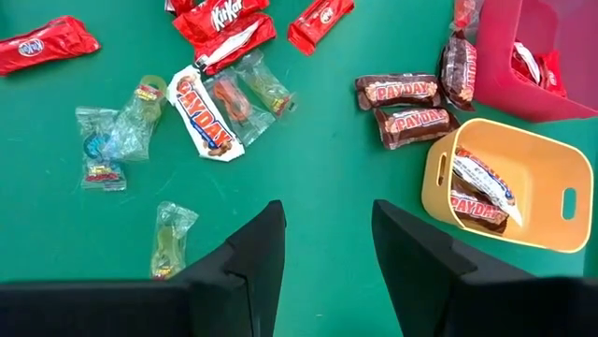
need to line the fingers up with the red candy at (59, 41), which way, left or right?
Left
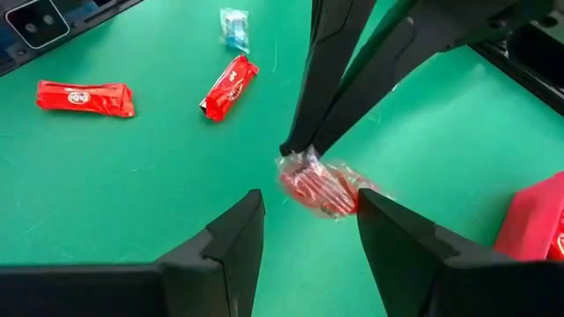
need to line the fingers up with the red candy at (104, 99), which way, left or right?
Left
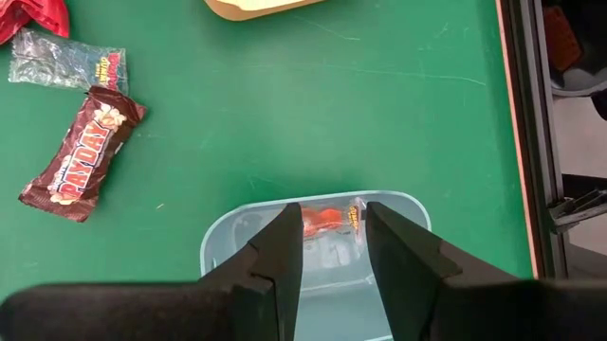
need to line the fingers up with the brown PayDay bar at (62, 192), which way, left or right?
Left
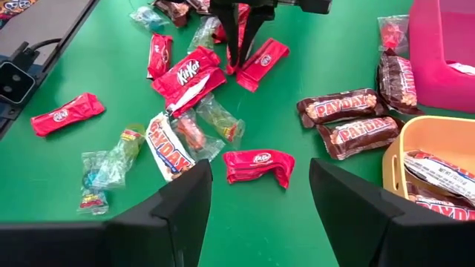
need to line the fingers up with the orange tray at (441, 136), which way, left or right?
Right
